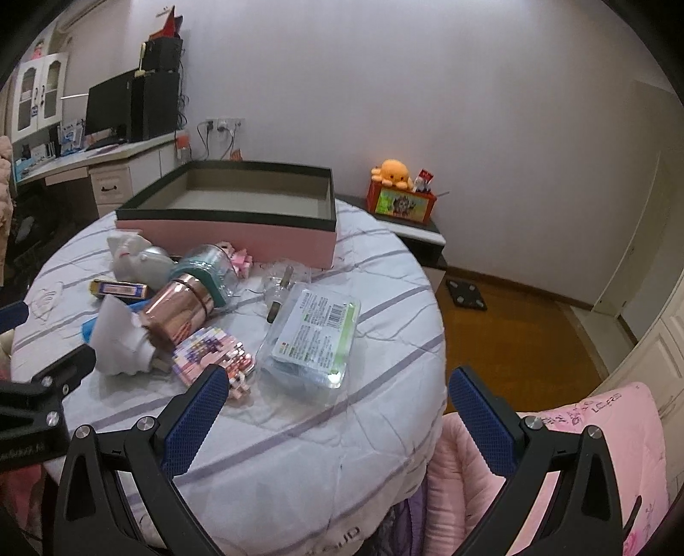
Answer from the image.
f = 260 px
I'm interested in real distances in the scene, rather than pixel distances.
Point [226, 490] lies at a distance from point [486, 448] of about 135mm.
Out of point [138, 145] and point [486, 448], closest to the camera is point [486, 448].
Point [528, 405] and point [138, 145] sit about 2190mm from each other.
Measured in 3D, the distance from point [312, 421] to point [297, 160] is 1381mm.
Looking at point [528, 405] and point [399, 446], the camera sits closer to point [399, 446].
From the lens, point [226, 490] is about 110mm away.
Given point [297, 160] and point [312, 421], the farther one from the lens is point [297, 160].
